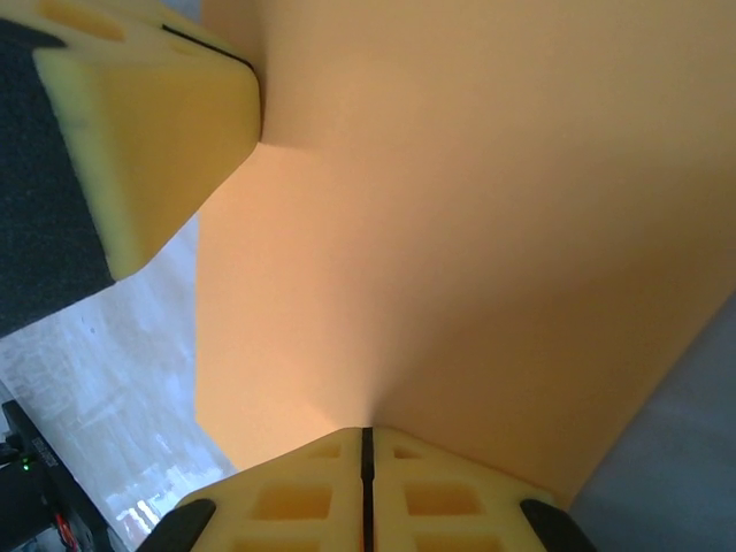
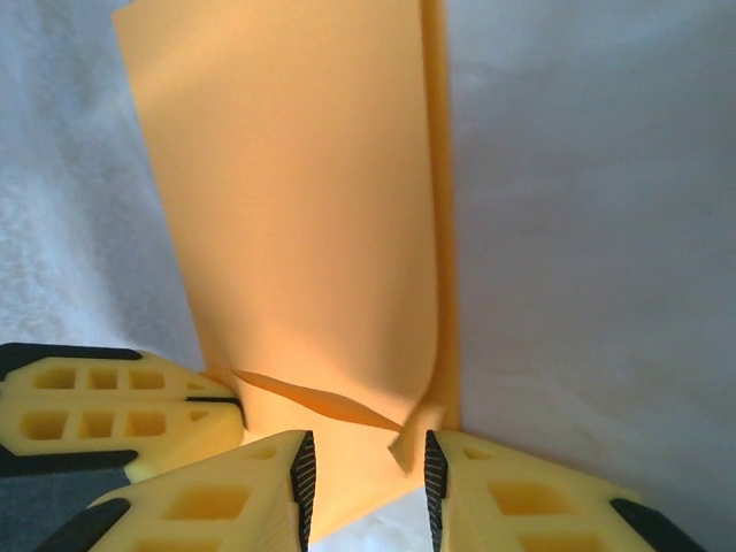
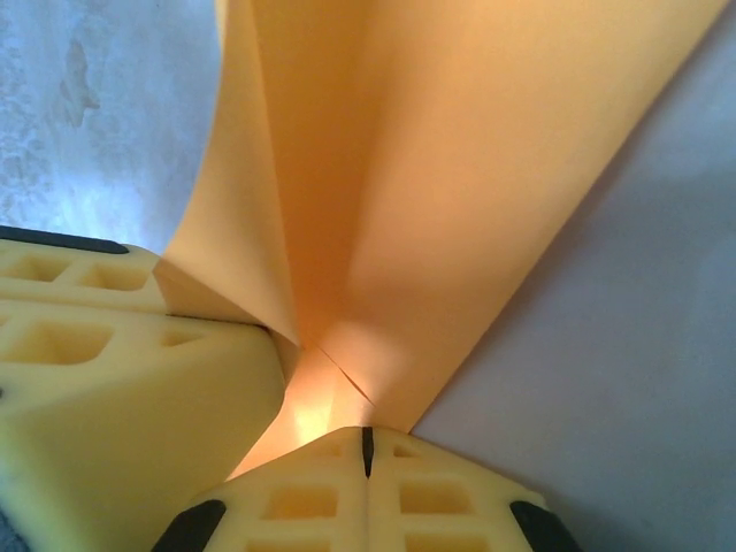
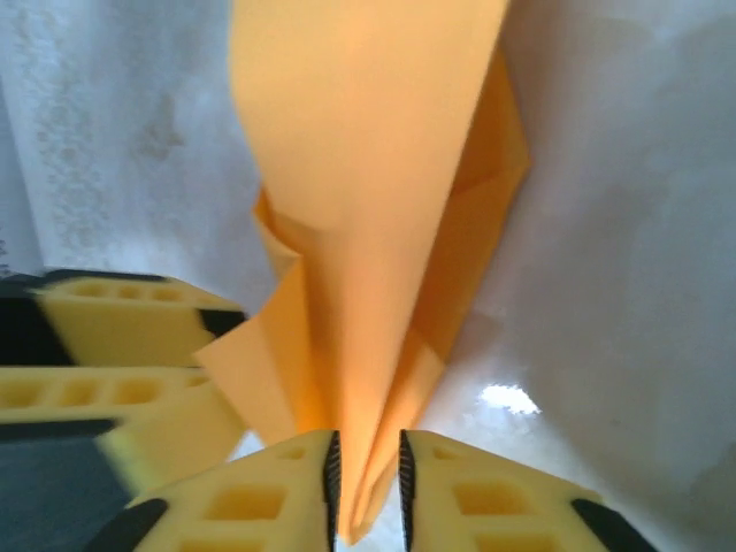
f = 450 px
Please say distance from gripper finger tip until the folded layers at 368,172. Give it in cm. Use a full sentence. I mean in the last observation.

The gap from the gripper tips to the folded layers at 368,172 is around 6.4 centimetres.

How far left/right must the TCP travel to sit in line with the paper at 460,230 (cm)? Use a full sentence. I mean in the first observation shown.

The lateral offset of the paper at 460,230 from the gripper fingertips is 1.3 centimetres to the right.

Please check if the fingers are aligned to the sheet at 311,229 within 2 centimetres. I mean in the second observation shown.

no

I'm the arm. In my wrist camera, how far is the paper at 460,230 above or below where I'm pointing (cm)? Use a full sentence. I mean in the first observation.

In the gripper frame, the vertical correction needed to align with the paper at 460,230 is 5.0 centimetres up.

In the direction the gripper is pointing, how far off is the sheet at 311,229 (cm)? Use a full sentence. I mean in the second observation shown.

Measured along the approach axis, the fingertips are short of the sheet at 311,229 by 2.8 centimetres.

